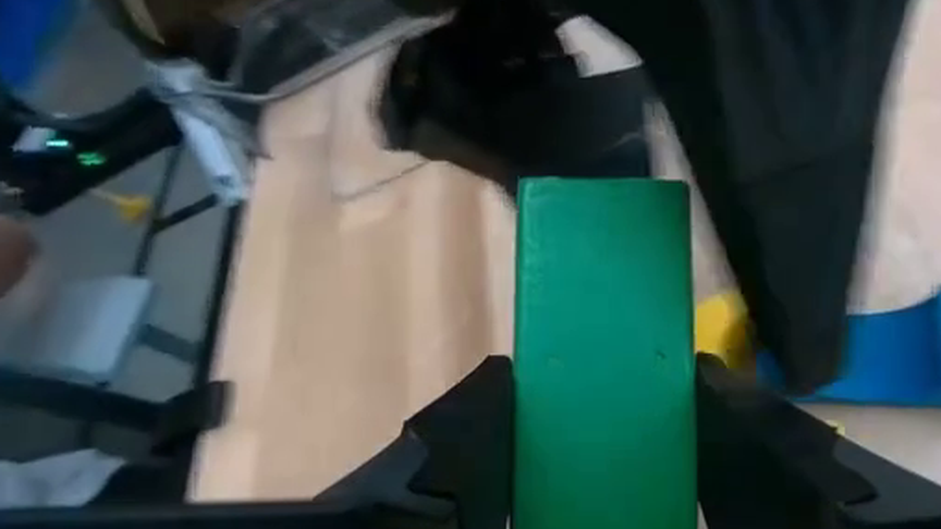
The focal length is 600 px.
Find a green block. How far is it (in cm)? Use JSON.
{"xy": [605, 468], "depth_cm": 9.1}
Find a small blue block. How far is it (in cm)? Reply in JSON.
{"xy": [916, 354], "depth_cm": 17.9}
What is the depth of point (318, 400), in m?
0.296
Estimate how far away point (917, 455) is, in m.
0.180
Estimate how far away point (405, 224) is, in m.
0.327
